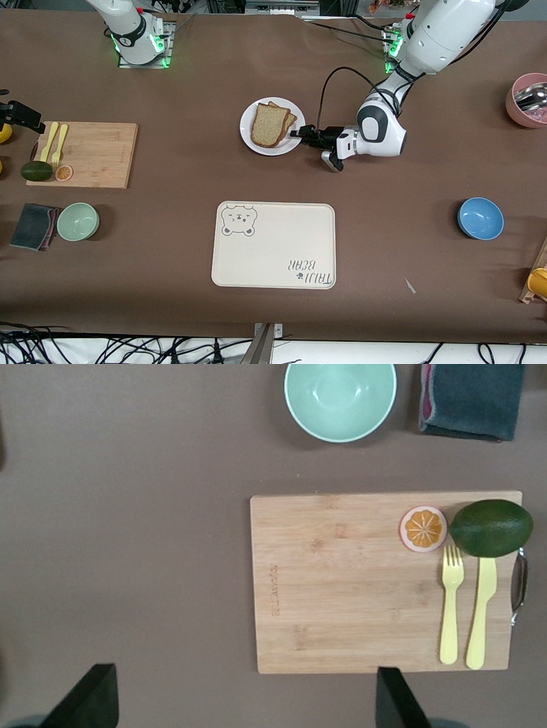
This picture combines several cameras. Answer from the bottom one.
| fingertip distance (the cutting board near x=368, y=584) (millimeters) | 416 |
